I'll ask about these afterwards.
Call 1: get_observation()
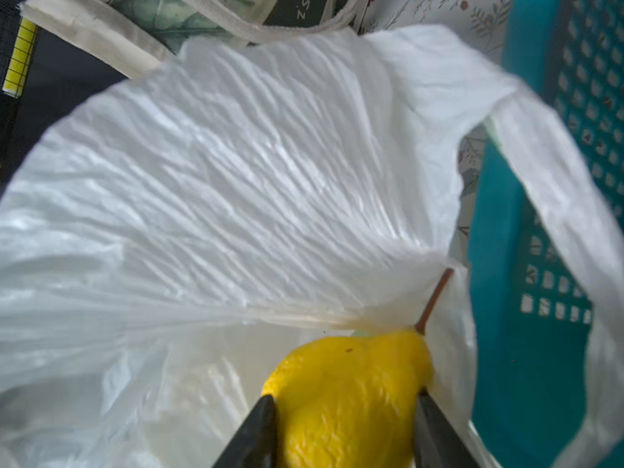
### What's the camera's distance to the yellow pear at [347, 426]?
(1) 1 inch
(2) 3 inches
2

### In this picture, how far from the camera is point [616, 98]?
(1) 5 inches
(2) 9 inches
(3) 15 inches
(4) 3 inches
1

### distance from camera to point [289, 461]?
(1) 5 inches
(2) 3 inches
2

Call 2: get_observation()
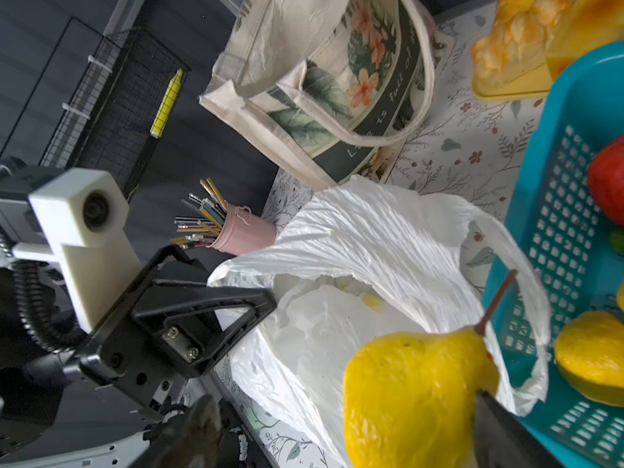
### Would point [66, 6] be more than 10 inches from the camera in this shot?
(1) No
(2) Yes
2

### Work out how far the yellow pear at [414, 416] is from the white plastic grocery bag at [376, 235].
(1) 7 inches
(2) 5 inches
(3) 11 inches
2

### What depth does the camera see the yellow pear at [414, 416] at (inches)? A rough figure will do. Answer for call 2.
3 inches

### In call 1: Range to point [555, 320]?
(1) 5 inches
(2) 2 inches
1

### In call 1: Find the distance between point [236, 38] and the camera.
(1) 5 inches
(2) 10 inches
2

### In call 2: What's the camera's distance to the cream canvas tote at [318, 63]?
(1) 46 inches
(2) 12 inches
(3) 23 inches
2

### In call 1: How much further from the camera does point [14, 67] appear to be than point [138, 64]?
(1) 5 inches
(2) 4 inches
2

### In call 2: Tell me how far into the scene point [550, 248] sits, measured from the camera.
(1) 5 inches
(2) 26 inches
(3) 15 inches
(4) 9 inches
4

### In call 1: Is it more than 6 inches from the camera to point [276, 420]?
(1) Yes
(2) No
2

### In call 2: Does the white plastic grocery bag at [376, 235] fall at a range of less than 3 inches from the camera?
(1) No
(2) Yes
1

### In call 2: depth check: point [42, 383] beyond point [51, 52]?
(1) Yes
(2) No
2

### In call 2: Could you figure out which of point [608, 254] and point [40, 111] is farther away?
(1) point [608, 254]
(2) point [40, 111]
2

